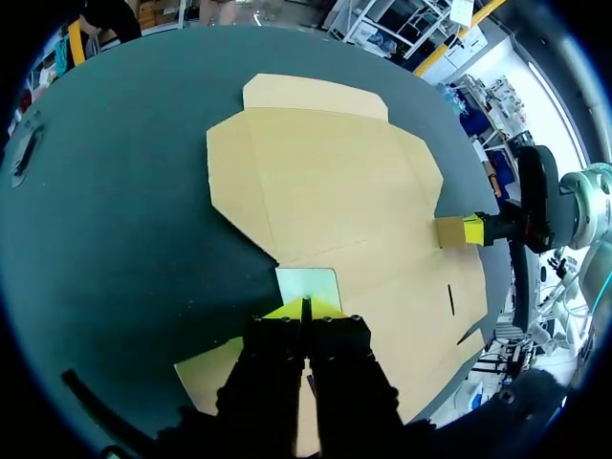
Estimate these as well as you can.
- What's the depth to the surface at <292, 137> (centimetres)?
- 16.2 cm from the camera.
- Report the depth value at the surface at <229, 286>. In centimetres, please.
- About 11.6 cm.
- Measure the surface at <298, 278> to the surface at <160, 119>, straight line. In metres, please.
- It comes to 0.179 m.
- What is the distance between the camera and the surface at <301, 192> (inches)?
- Approximately 5.9 in.
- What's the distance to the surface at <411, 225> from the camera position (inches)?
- It's about 7.4 in away.
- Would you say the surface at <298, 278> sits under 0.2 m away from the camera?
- yes
